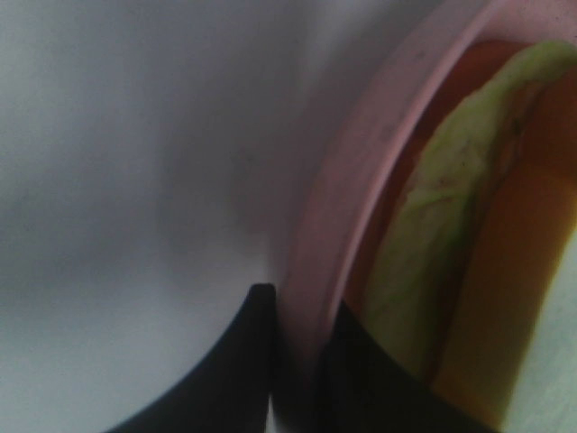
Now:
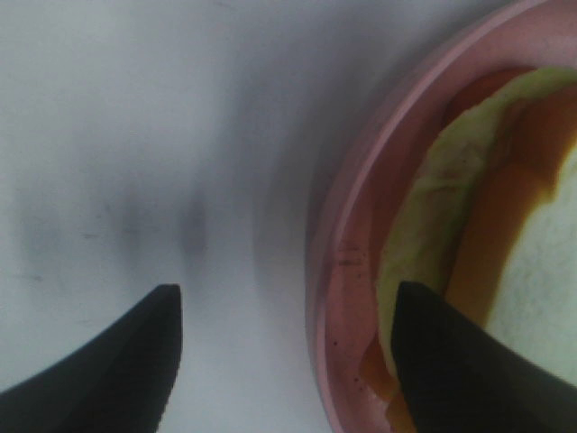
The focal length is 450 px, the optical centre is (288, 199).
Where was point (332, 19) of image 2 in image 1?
out of view
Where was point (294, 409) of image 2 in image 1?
hidden
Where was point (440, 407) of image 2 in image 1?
on the gripper
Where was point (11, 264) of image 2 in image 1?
out of view
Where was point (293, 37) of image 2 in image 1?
out of view
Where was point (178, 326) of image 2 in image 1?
on the gripper
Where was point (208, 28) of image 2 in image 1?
out of view
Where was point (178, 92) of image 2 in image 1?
[48, 51]
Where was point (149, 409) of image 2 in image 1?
on the gripper
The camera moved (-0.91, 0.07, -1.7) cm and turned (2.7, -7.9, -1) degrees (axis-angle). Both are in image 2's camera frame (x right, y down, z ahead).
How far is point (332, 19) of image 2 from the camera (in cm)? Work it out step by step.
Same point in image 1: out of view, so can't triangulate
Estimated depth ≈ 15.0 cm
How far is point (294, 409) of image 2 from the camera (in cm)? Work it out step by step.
Same point in image 1: hidden, so can't triangulate
Estimated depth ≈ 18.6 cm
